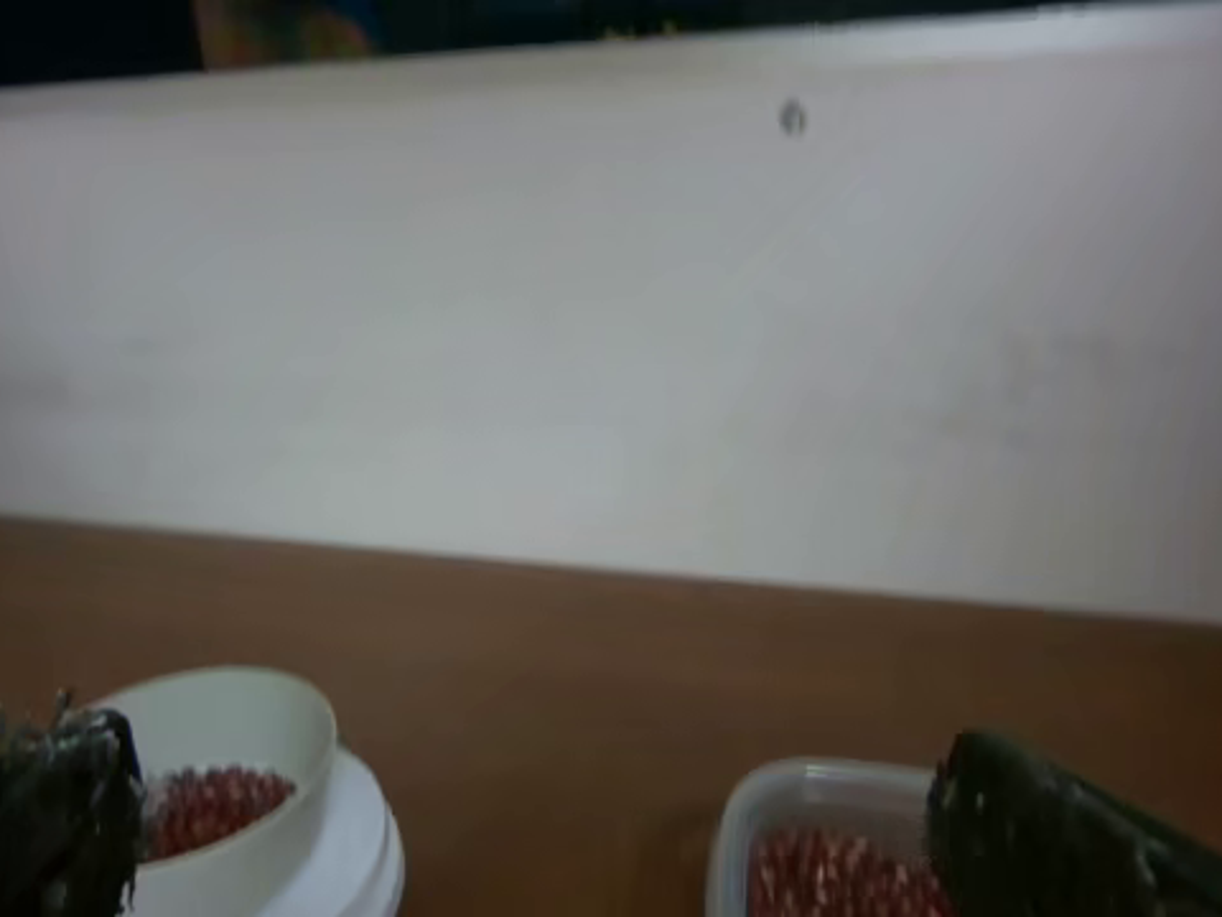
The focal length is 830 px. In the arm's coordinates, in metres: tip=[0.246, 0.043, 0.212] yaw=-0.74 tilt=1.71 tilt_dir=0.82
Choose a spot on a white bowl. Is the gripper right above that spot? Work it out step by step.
White bowl: at (230, 714)
Where the gripper would land: below the picture
Offset right in the picture ≈ -0.148 m
Offset up in the picture ≈ 0.240 m
Picture right, in the arm's axes = (cos(yaw), sin(yaw)) = (cos(-0.74), sin(-0.74)) = (0.738, -0.674)
Picture up, in the arm's axes = (-sin(yaw), cos(yaw)) = (0.674, 0.738)
Move = offset right × picture right + offset up × picture up = -0.148 × (0.738, -0.674) + 0.240 × (0.674, 0.738) = (0.053, 0.277) m
Target = tip + move = (0.246, 0.043) + (0.053, 0.277) = (0.299, 0.320) m
Length of the move = √(0.053² + 0.277²) = 0.282 m
Lined up (within 0.02 m)? 0.282 ≥ 0.02, so no
